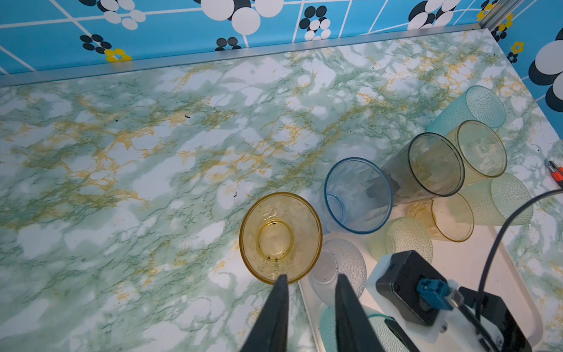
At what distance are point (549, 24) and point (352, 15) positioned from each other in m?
0.53

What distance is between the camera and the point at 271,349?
6.4 cm

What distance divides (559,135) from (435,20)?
444 mm

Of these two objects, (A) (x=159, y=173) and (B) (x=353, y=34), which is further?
(B) (x=353, y=34)

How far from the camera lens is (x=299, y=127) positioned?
419 millimetres

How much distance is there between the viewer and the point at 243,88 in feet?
1.42

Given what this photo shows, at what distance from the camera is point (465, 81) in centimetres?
48.9

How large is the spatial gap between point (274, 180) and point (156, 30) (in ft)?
1.06

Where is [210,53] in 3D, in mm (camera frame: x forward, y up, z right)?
(460, 234, -140)

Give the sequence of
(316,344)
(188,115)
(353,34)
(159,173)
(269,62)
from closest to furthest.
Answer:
(316,344), (159,173), (188,115), (269,62), (353,34)

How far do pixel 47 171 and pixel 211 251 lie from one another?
0.26m

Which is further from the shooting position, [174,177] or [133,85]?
[133,85]

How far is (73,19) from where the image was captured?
14.50 inches

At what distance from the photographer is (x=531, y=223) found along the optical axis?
0.40m

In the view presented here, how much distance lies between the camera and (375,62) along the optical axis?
478 millimetres

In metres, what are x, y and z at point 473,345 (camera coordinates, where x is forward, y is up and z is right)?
(0.148, -0.110, 0.133)

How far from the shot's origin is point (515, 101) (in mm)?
487

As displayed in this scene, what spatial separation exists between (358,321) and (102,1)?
49.4cm

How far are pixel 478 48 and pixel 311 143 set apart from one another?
560 millimetres

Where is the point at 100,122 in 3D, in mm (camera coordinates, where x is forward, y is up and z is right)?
(394, 83, -283)

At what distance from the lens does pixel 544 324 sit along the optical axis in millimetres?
342

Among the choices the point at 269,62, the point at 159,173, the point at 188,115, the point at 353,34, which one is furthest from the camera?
the point at 353,34

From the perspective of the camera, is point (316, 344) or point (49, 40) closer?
point (316, 344)
